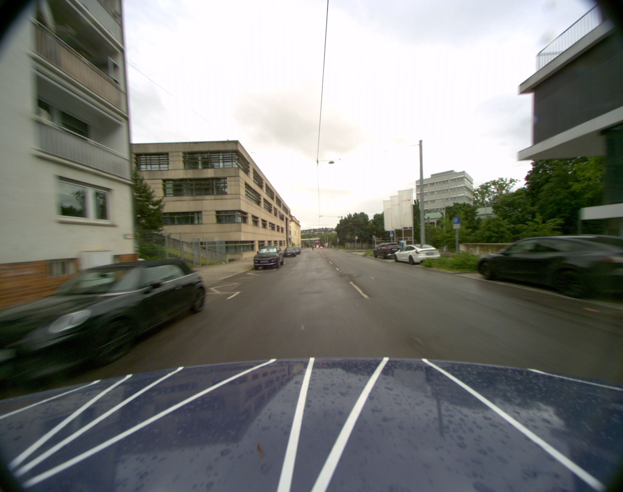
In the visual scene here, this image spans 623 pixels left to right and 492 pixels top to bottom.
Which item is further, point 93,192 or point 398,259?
point 398,259

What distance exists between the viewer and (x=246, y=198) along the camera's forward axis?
1263 inches

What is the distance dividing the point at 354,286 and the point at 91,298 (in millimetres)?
7308

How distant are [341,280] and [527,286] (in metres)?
6.57

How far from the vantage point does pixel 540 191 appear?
158 ft

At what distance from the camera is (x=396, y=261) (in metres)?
18.2

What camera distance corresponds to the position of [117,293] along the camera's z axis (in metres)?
4.85

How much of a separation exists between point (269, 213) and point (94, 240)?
137ft

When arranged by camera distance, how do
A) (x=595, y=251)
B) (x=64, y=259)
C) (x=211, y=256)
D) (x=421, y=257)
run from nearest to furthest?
1. (x=595, y=251)
2. (x=64, y=259)
3. (x=421, y=257)
4. (x=211, y=256)

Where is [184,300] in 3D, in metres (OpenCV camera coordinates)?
(-2.99, 1.22, 5.10)

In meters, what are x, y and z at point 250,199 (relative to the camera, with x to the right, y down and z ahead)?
(-10.29, -8.12, 36.28)

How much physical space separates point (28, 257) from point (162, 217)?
11.9m

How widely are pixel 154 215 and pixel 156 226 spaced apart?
1.19 m

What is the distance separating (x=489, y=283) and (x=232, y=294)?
9.77 m

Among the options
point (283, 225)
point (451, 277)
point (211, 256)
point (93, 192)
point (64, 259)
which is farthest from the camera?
point (283, 225)

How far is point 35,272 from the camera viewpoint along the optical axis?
20.0 ft

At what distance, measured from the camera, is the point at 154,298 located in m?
4.13

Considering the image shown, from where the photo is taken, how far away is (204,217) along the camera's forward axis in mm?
29899

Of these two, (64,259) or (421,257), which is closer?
(64,259)

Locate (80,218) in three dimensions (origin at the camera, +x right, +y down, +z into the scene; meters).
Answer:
(-9.67, -1.25, 9.10)

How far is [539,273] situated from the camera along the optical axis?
637cm

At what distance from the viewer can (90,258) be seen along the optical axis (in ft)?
23.8

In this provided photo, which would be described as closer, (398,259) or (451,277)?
(451,277)
